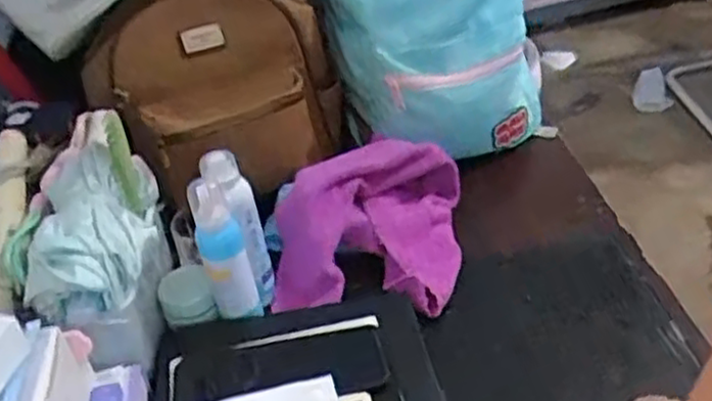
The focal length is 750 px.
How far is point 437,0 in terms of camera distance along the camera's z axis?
3.053 feet

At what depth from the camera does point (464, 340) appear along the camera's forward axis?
0.76 m

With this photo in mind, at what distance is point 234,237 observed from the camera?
0.75 m

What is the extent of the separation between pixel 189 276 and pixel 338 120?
36.7 cm

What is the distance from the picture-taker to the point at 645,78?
2.15 metres

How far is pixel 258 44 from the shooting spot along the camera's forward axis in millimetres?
920

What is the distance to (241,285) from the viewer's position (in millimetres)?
780

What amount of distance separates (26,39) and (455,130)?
0.50 meters

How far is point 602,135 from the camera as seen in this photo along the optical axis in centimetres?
209.5

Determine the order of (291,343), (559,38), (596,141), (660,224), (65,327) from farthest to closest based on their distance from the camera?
(559,38), (596,141), (660,224), (291,343), (65,327)

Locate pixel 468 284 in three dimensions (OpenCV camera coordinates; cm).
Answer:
(12.4, 9.3, 81.7)

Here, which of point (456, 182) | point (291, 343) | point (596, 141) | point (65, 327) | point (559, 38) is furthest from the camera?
point (559, 38)

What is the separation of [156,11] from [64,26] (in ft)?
0.31

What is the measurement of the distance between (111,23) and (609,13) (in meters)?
2.06

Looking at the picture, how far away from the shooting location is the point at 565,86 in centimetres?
245.1

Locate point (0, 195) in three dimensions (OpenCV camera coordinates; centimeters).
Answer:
(-34.2, -0.5, 76.8)

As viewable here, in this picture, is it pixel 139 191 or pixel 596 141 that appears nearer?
pixel 139 191

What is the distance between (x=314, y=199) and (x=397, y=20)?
0.26 meters

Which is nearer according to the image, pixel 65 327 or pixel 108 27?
pixel 65 327

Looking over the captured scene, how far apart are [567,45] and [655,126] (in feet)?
1.59

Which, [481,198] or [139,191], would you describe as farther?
[481,198]

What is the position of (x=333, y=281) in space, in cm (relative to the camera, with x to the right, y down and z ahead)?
(-2.4, 9.1, 84.8)

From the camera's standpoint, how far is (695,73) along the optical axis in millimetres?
2150
